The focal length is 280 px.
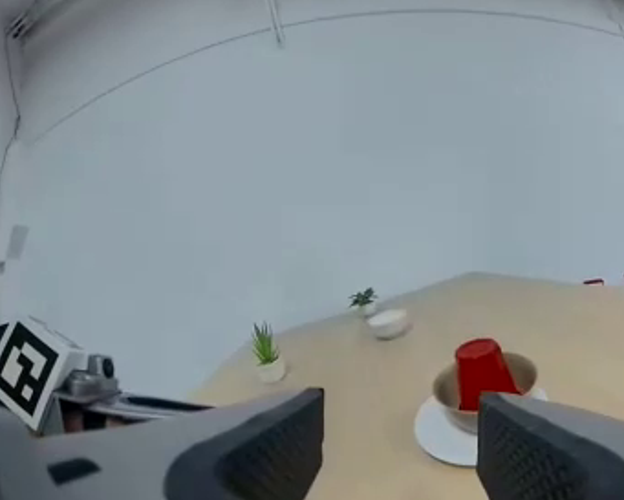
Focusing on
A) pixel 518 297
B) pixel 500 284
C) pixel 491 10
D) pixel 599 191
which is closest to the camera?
pixel 518 297

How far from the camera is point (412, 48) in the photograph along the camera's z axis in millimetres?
1145

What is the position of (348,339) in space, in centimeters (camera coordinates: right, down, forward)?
(9.3, 24.6, 73.4)

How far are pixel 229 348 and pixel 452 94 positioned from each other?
1.554 meters

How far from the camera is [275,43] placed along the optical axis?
1.219 m

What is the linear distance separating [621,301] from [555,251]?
0.986 metres

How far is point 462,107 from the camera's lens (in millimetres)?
1108

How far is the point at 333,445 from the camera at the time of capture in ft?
1.003

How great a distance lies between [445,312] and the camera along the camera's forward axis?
2.169ft

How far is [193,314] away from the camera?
1.217 metres

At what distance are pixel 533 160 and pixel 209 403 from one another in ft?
5.315

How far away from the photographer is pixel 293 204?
3.861 ft

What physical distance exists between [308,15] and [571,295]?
5.376ft

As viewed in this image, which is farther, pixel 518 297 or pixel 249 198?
pixel 249 198

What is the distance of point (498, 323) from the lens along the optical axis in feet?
1.508

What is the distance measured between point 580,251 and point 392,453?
1.540 metres

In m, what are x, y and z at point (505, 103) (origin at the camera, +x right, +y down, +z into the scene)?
(0.934, -0.781, 1.083)

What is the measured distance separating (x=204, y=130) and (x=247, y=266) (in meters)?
0.643

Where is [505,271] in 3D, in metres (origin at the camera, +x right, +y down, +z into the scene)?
(0.880, 0.099, 1.055)

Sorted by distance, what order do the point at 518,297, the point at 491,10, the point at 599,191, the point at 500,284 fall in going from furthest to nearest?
the point at 491,10 → the point at 599,191 → the point at 500,284 → the point at 518,297

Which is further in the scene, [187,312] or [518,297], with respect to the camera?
[187,312]

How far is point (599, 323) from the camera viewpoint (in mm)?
278
